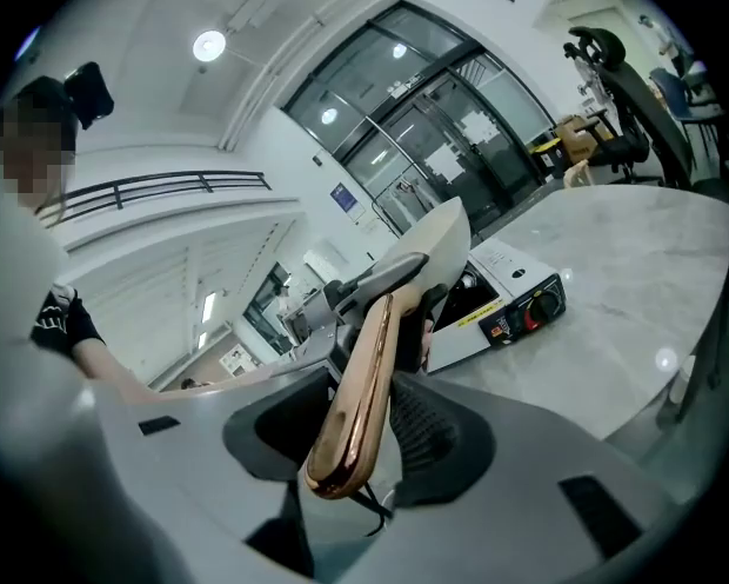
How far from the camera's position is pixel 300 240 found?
3276mm

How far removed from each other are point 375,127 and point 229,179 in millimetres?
2520

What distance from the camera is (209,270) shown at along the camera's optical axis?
2.491 meters

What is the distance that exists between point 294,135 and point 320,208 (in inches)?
56.68

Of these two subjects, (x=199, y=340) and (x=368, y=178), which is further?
(x=199, y=340)

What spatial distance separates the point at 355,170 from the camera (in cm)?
264.7

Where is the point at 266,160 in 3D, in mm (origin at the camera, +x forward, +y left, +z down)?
(2686, 1894, -2524)

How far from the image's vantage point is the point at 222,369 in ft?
14.435

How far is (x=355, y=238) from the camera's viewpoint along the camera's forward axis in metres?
2.948

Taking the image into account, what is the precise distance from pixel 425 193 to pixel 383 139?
126.5cm

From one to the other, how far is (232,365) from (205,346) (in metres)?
1.043

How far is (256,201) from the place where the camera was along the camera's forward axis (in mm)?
2127

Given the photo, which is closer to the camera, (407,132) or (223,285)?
(407,132)

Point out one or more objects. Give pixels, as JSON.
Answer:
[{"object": "stove", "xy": [512, 303]}]

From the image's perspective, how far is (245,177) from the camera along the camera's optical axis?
2.478m

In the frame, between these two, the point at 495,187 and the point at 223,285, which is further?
the point at 223,285

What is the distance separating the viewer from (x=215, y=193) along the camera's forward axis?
157.5 centimetres

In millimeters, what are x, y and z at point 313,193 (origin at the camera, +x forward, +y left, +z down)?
(2783, 887, -1705)
